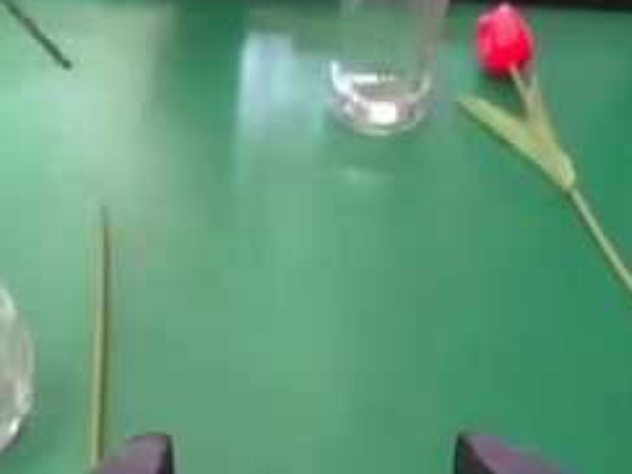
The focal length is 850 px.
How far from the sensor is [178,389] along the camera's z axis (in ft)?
1.27

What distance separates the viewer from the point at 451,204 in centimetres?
49.9

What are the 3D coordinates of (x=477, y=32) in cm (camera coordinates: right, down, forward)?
(10.6, -13.5, 59.6)

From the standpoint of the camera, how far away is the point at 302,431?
1.240ft

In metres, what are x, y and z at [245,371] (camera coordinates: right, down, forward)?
(-0.034, 0.064, 0.399)

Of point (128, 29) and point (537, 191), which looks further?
point (128, 29)

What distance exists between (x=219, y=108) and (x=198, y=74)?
39mm

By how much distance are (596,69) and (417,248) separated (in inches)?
9.23

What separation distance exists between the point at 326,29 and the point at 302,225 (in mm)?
201

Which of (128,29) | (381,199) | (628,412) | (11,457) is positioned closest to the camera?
(11,457)

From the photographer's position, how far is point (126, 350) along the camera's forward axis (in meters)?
0.40

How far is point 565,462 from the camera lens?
38.1 centimetres

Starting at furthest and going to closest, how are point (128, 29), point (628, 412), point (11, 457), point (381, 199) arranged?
1. point (128, 29)
2. point (381, 199)
3. point (628, 412)
4. point (11, 457)

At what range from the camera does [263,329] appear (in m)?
0.42

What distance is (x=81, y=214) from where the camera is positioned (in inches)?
18.22

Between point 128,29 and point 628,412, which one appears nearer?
point 628,412

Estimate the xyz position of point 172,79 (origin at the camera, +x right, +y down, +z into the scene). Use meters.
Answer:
(-0.096, -0.102, 0.562)

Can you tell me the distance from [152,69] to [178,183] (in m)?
0.12

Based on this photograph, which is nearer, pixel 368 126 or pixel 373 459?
pixel 373 459

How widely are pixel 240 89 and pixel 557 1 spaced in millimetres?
267

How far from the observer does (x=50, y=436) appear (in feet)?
1.18

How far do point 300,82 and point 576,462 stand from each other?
1.005 ft

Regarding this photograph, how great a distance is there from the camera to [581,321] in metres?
0.44
